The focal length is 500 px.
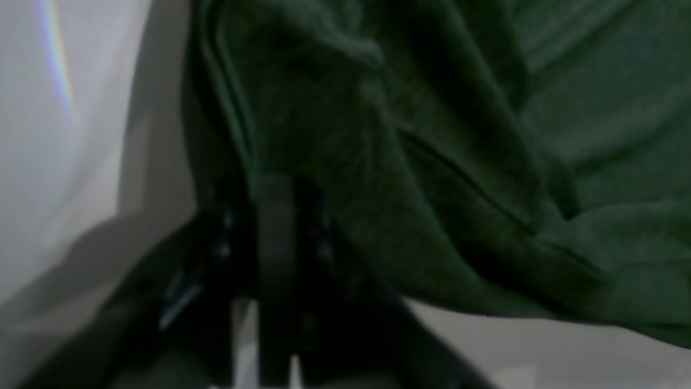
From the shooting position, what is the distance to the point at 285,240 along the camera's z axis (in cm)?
10.0

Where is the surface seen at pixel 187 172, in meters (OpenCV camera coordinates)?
(-0.039, -0.006, 0.120)

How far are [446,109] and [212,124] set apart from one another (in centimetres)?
8.6

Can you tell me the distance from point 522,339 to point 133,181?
6.69 inches

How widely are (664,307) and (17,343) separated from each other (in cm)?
28.6

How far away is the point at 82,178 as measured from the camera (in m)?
0.104

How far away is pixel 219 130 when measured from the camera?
12.1 centimetres

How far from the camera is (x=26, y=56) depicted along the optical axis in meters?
0.097

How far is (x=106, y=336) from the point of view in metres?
0.066

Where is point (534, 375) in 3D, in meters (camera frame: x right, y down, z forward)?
(0.079, 0.078, 0.223)

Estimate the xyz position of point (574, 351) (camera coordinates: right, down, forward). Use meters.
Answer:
(0.103, 0.072, 0.242)

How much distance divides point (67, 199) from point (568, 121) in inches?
7.80

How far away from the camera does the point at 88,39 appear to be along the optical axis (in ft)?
0.345

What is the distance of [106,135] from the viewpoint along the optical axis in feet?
0.352

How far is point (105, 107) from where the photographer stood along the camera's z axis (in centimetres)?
10.7

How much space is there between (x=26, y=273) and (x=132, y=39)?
0.058 meters

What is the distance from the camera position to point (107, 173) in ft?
0.353

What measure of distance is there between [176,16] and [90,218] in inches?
2.07
